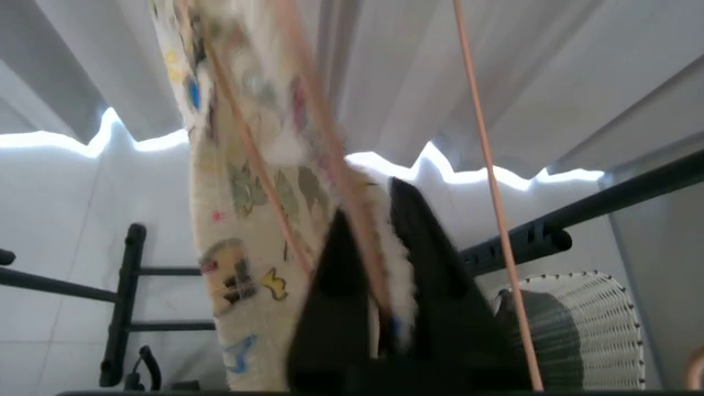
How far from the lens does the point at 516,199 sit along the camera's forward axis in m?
1.216

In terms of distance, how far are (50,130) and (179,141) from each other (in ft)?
1.023

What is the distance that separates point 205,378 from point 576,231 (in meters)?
1.265

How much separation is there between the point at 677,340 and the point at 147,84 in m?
1.657

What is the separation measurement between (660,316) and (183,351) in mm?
1451

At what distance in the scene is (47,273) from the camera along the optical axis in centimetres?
88.8

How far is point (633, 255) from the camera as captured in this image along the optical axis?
121.1 centimetres

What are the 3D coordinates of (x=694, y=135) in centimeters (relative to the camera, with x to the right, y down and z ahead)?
(102.3, -16.7, 102.2)

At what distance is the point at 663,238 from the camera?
113.0 cm

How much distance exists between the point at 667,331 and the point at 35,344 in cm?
178.5

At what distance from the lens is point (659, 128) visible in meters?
0.973

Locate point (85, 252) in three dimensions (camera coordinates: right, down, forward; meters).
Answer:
(-0.673, 0.153, 0.915)

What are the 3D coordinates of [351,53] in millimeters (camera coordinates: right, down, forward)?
(11, -279, 710)

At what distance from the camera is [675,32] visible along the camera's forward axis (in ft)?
2.123

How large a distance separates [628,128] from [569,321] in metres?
0.573

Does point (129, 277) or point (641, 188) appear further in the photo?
point (129, 277)

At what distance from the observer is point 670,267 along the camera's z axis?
1.110m

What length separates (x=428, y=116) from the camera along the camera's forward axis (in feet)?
2.964

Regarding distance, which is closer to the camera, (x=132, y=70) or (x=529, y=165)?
(x=132, y=70)

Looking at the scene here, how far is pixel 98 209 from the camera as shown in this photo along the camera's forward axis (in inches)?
37.28

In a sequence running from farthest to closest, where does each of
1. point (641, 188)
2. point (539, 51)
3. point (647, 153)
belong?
point (647, 153) > point (539, 51) > point (641, 188)

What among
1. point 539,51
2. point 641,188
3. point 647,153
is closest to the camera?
point 641,188

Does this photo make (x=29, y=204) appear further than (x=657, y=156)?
No
